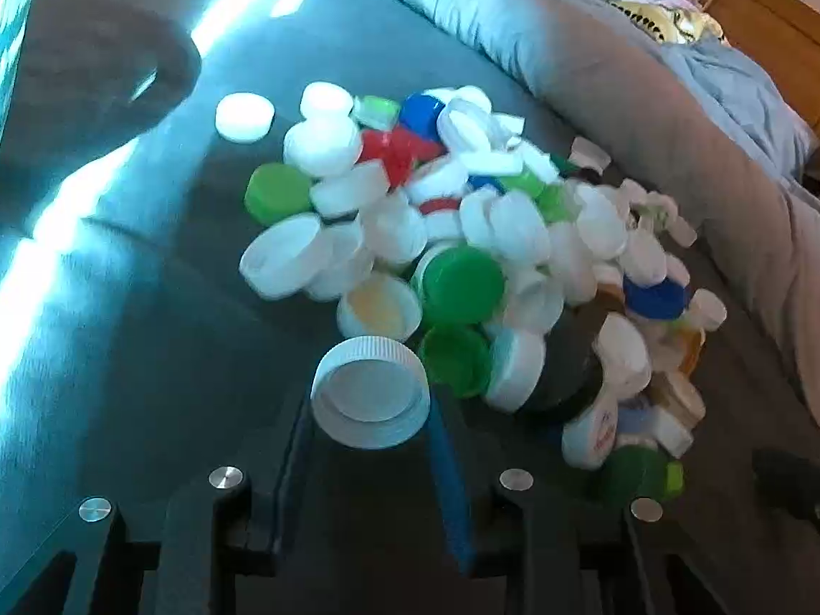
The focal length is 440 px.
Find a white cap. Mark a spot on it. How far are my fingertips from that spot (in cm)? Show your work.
Where the fingertips would meet: pixel (365, 394), depth: about 13.1 cm
White cap: pixel (371, 385), depth: about 11.4 cm
Ahead = object depth - fingertip depth = 11.4 - 13.1 = -1.7 cm
Right of the fingertips: about 0.2 cm
Down from the fingertips: about -0.7 cm
Distance = sqrt(ahead^2 + right^2 + down^2) = sqrt((-1.7)^2 + 0.2^2 + (-0.7)^2) = 1.8 cm
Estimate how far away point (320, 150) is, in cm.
18.4
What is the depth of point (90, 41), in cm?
23.5
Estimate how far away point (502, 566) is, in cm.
6.3
